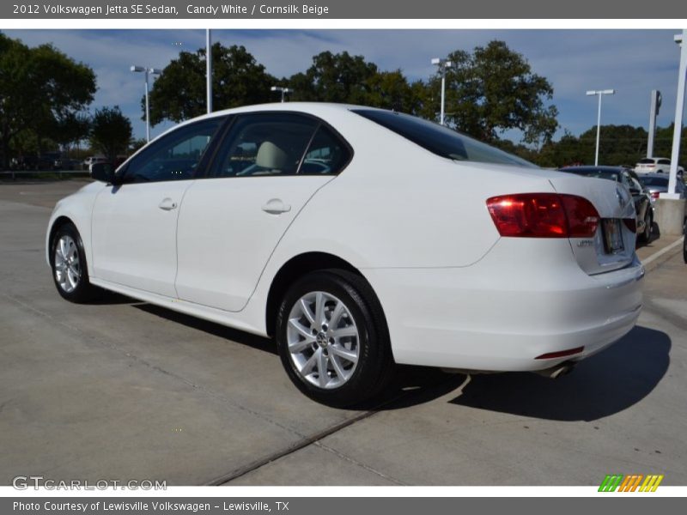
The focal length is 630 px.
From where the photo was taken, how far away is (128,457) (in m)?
2.90

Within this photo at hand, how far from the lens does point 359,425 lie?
132 inches

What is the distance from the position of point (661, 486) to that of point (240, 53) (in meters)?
50.8

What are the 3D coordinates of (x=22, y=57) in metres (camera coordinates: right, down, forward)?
(-21.92, -13.71, 43.00)

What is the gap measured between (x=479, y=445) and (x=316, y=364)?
3.24 feet

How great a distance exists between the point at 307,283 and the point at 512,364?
1.20 metres

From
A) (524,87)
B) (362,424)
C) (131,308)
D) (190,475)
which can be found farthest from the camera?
(524,87)

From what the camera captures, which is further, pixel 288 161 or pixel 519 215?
pixel 288 161

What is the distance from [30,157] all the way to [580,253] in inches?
2983

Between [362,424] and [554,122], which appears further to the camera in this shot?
[554,122]

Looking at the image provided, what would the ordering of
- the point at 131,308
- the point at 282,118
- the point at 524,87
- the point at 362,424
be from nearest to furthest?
the point at 362,424 < the point at 282,118 < the point at 131,308 < the point at 524,87

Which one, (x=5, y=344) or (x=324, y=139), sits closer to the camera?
(x=324, y=139)

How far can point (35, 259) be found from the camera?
8383 mm

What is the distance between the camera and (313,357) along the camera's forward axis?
355 centimetres

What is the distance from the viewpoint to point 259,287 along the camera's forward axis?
378 centimetres

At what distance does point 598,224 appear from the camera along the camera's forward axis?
3.19 metres

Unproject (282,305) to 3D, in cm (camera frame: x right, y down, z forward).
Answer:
(-36, 28, 369)

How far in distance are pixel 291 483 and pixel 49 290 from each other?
4574 millimetres

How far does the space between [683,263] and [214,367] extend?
27.6 ft

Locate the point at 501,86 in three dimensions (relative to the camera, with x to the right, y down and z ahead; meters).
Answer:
(7.83, -8.47, 31.09)

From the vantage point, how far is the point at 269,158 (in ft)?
13.0

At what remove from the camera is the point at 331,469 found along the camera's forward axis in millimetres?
2855

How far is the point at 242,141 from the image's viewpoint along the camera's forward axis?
419 cm
